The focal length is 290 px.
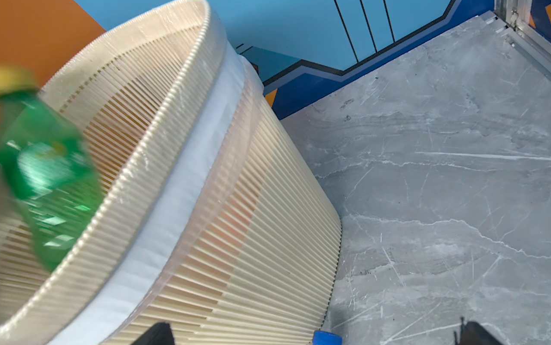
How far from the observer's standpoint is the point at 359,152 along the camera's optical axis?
0.45m

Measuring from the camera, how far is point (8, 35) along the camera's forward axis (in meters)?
0.47

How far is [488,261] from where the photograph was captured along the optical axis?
11.35 inches

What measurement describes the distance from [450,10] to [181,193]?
1.793 ft

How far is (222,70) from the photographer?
0.20 metres

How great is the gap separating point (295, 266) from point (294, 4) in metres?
0.38

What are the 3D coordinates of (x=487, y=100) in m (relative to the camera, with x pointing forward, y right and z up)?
(0.375, 0.301, 0.095)

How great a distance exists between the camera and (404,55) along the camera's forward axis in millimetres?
501

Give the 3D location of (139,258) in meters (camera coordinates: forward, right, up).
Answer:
(0.153, -0.065, -0.039)

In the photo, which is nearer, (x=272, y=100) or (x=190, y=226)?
(x=190, y=226)

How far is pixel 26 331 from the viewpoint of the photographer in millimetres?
132

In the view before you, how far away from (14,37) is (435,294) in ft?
2.14

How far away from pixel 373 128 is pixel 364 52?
154 mm

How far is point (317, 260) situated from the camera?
0.33m

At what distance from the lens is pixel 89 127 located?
1.155 feet

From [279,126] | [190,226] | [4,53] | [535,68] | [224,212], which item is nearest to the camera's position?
[190,226]

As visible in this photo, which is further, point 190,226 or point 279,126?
point 279,126
